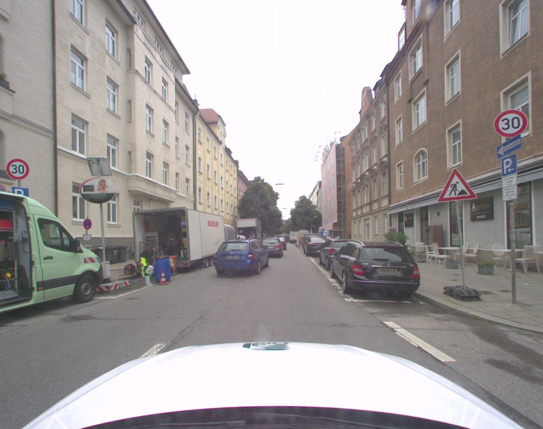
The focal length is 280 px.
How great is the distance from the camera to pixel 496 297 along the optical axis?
643 centimetres

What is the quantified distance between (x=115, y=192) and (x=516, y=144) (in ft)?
34.4

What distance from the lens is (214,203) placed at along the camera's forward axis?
41.5 m

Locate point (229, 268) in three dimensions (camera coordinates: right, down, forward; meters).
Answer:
(-1.58, 2.02, 10.29)

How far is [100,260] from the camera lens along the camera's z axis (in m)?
7.20

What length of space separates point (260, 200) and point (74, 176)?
40.2 metres

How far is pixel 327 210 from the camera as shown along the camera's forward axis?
52166 millimetres

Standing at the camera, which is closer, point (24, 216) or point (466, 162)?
point (24, 216)

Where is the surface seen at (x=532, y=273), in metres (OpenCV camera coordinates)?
(8.48, 1.91, 9.30)

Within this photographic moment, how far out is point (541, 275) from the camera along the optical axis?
28.5 feet

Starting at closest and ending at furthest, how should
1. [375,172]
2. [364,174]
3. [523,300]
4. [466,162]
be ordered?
[523,300], [466,162], [375,172], [364,174]

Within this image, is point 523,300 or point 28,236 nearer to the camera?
point 28,236

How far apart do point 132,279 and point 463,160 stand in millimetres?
15956

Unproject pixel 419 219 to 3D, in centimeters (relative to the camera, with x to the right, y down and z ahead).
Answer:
(974, 38, 1887)

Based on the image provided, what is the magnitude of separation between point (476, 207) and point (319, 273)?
25.4 feet

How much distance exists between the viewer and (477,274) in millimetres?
9624

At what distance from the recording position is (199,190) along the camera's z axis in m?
35.7

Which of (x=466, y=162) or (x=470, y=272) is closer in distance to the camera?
(x=470, y=272)

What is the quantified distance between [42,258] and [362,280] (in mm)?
7133

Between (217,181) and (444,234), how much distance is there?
110 ft

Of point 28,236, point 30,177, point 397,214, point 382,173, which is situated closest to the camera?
point 28,236

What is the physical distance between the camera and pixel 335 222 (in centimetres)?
5127

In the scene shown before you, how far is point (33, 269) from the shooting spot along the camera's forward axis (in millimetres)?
5564
